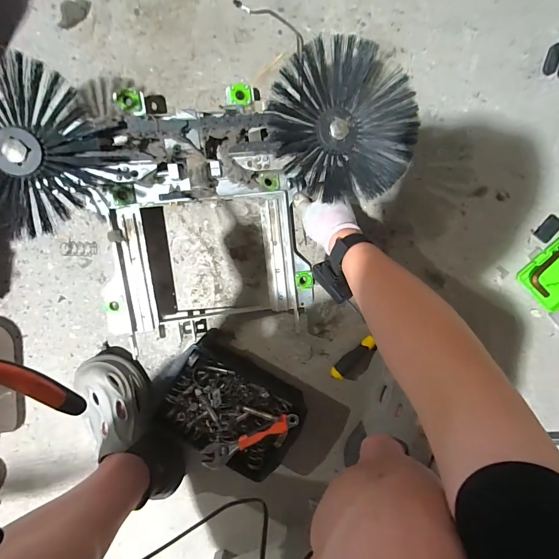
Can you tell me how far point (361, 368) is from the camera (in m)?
0.651

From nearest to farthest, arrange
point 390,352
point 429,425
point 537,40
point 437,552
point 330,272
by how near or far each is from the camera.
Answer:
point 437,552 < point 429,425 < point 390,352 < point 330,272 < point 537,40

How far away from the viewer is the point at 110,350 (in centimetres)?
65.3

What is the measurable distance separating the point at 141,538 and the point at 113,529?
1.139 ft

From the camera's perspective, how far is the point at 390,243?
61.9 centimetres

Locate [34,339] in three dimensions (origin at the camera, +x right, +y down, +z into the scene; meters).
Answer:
(-0.483, 0.118, 0.664)

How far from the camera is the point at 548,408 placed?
677mm

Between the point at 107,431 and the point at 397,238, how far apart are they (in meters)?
0.618

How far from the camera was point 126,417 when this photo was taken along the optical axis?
0.602 meters

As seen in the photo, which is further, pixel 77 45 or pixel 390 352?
pixel 77 45

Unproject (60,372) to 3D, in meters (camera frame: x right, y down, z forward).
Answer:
(-0.433, 0.184, 0.666)

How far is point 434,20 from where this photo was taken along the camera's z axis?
55.7 centimetres

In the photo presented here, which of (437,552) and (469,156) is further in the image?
(469,156)

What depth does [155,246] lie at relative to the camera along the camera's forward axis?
630 mm

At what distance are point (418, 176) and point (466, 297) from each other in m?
0.243

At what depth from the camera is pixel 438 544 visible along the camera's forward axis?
22.3 cm

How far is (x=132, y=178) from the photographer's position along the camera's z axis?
502 mm

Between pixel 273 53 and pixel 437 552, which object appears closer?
pixel 437 552

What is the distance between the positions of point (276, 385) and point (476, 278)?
42.4cm

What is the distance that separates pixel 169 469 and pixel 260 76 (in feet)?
2.394

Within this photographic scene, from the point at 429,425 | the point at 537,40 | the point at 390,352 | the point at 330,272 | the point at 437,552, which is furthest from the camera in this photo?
the point at 537,40

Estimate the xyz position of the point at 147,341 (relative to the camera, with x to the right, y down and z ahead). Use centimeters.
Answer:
(-25.5, 12.0, 65.4)

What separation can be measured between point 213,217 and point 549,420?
0.782m
